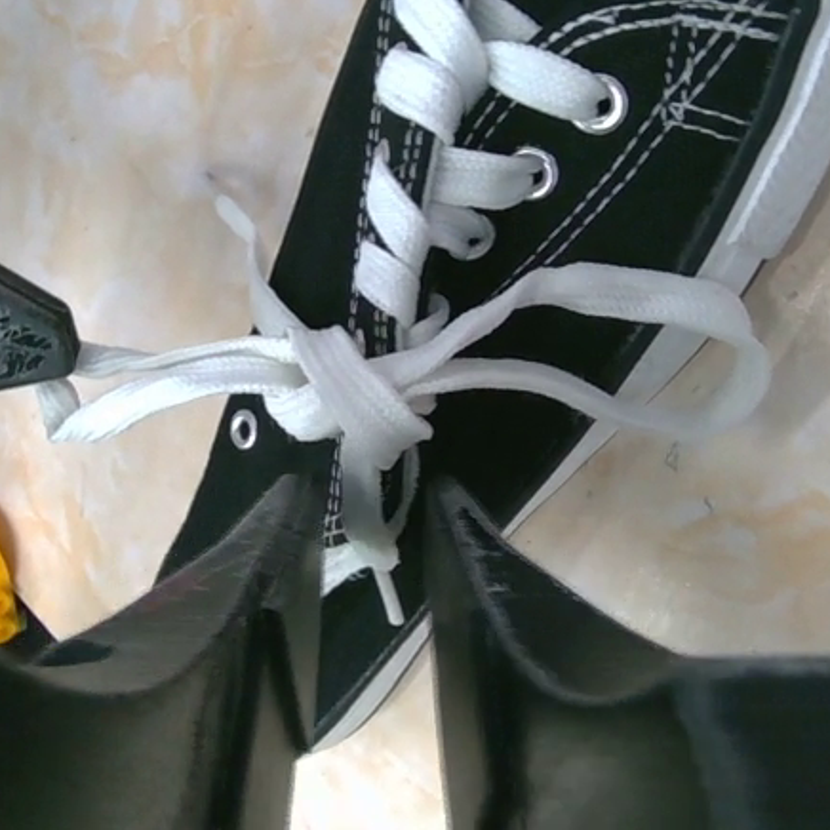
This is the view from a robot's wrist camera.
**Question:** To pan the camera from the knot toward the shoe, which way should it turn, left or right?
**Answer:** Right.

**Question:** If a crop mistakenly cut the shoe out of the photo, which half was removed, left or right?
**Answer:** Right.

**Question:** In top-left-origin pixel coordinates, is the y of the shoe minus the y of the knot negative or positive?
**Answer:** Negative.

